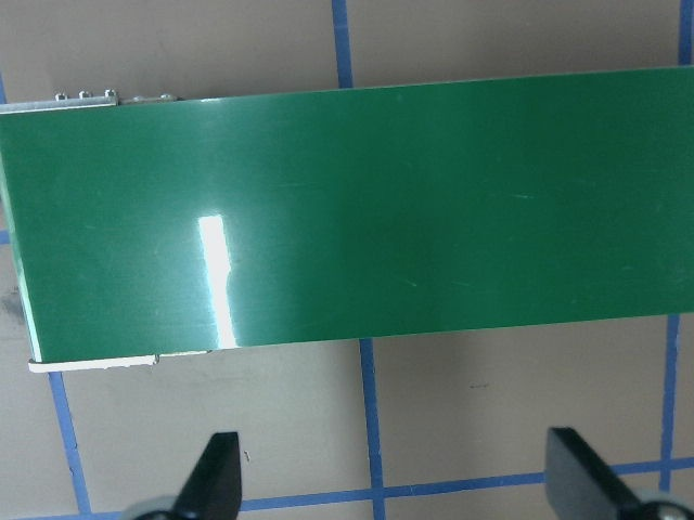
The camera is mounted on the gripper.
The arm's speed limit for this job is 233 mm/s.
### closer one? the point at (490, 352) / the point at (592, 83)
point at (592, 83)

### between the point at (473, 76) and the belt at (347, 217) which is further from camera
point at (473, 76)

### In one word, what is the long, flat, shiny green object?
Conveyor

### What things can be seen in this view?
A green conveyor belt, a pale surface marked with blue lines, and two dark gripper fingers are in view.

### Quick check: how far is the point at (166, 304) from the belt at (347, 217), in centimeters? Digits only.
12.5

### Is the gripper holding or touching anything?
No, the gripper's jaws are open and not holding or touching anything.

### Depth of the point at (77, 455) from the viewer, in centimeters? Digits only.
40.0

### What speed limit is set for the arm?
The arm's speed limit is set to 233 mm/s.

